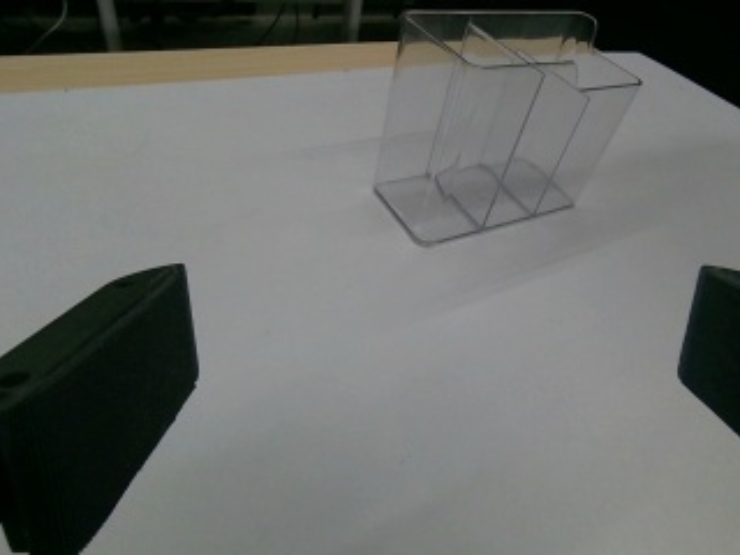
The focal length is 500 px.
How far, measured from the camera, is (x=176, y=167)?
0.293 m

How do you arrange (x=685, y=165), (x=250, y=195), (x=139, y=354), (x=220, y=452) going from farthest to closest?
(x=685, y=165) > (x=250, y=195) > (x=220, y=452) > (x=139, y=354)

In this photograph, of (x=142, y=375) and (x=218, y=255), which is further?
(x=218, y=255)

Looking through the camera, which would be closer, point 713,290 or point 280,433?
point 713,290

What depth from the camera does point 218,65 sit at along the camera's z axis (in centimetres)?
42.4

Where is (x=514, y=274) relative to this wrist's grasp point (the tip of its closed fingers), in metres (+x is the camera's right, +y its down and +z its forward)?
(0.062, -0.004, 0.160)

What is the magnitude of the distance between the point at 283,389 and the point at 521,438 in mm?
98

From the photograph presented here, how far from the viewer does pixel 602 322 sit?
253 millimetres

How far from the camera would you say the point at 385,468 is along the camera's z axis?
185mm

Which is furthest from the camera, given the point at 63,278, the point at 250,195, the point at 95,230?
the point at 250,195

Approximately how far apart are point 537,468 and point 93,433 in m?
0.172

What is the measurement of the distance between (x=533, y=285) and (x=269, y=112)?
0.702ft

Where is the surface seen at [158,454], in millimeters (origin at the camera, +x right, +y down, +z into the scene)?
(-73, 62, 180)

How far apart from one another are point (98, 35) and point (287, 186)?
1.736 meters

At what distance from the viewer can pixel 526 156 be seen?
25.9 centimetres

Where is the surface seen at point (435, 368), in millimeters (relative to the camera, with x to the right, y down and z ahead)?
(29, 40, 220)

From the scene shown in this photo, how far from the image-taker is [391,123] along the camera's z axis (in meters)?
0.266

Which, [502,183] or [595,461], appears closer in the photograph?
[595,461]

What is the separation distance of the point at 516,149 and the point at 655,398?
0.453ft

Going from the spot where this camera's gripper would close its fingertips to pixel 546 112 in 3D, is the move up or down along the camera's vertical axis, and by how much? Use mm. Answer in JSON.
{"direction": "up", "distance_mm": 84}

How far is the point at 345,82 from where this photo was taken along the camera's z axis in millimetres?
400

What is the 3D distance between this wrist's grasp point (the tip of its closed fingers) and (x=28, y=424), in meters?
0.078

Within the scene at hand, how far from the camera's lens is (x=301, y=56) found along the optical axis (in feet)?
1.517

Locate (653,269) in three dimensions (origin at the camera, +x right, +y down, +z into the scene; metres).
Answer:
(0.170, -0.005, 0.289)

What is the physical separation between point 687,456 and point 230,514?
7.29 inches

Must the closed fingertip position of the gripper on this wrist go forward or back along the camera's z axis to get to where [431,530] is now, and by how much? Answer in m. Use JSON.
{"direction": "forward", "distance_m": 0.061}

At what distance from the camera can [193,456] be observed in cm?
18.0
